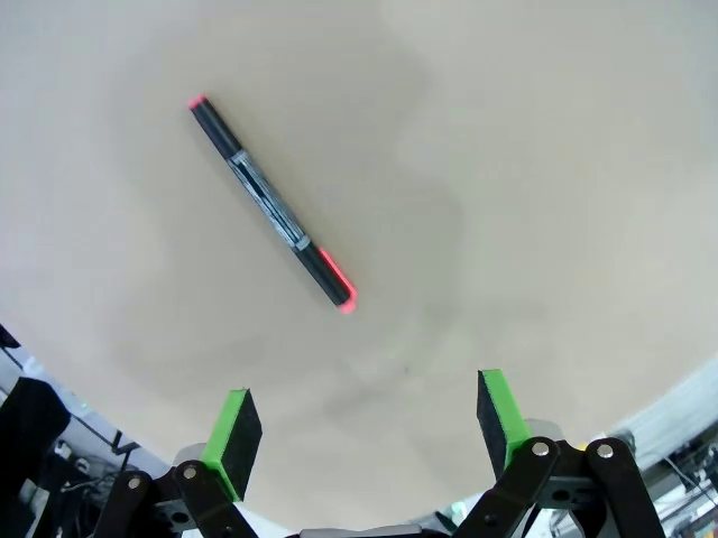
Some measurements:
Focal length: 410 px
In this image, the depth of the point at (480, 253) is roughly 224 mm.
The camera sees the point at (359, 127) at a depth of 183 mm.
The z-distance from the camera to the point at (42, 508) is 764 mm.
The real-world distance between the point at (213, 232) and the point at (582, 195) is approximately 208 mm.
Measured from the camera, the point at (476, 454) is 334 mm away.
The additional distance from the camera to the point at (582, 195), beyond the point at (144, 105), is 42 mm.
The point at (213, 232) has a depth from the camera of 206 mm.
